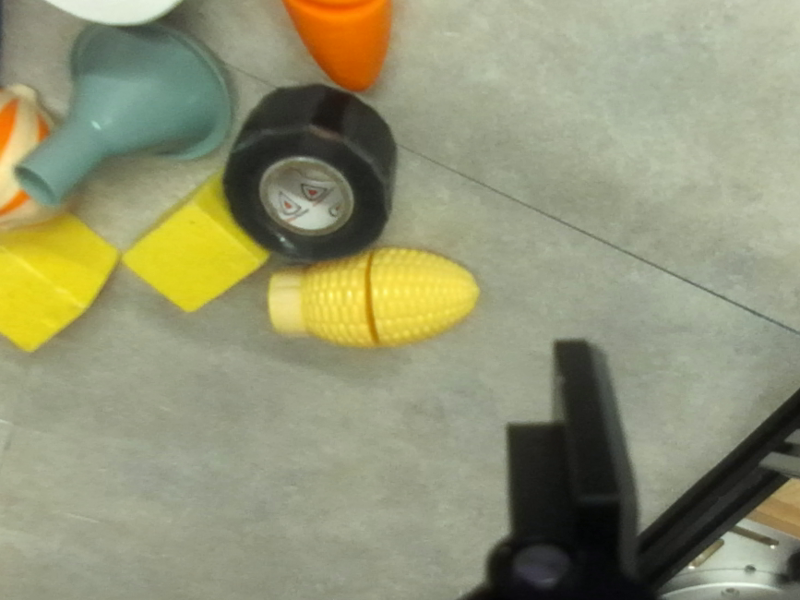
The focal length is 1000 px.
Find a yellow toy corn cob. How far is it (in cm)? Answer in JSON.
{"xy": [374, 294], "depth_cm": 36.7}
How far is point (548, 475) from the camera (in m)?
0.127
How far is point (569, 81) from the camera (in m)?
0.339
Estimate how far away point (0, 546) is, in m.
0.546
